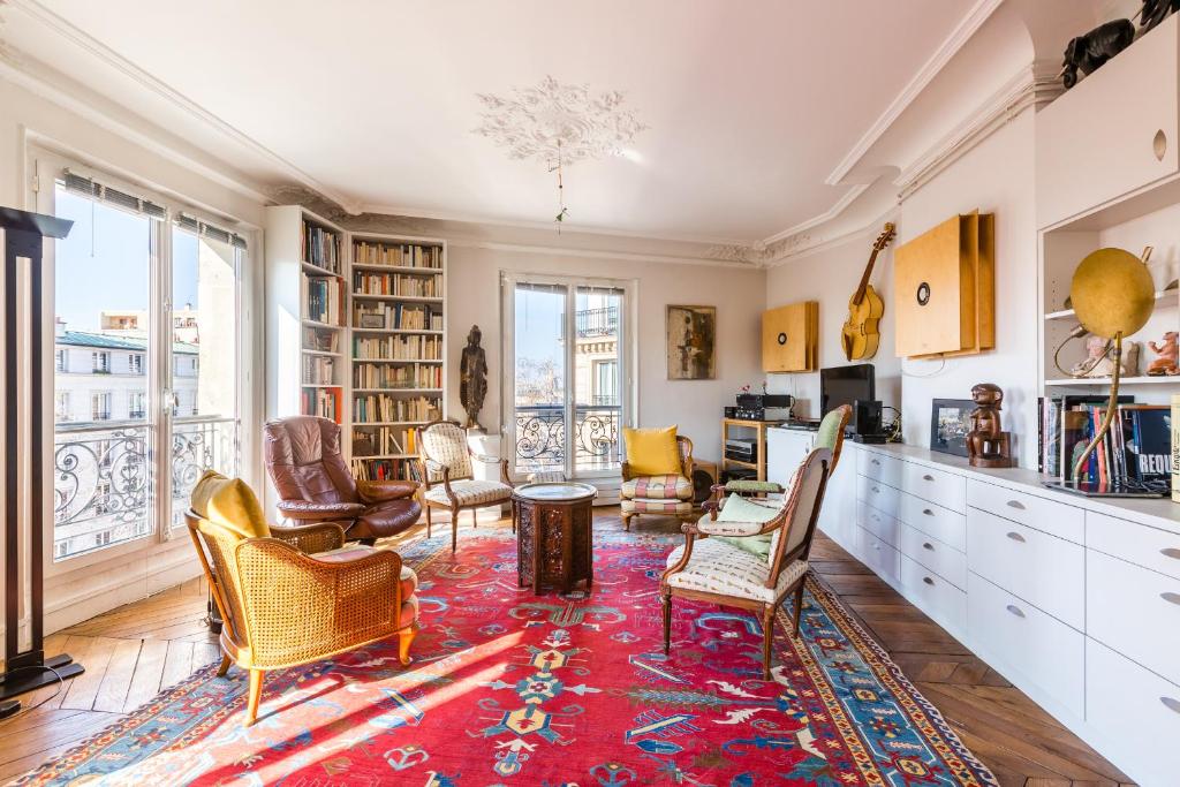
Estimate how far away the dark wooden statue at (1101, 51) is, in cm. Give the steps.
Endpoints: (1060, 76), (1133, 23)
True size: about 37.8 cm
Apparent size = sqrt((1133 - 1060)^2 + (76 - 23)^2) = 90 px
Focal length: about 510 px
Depth = focal length * true size / apparent size = 510 * 37.8 / 90 = 214.2 cm
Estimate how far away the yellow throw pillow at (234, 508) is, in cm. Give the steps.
Endpoints: (190, 495), (271, 534)
True size: about 34.6 cm
Apparent size = sqrt((271 - 190)^2 + (534 - 495)^2) = 90 px
Depth = focal length * true size / apparent size = 510 * 34.6 / 90 = 196.1 cm
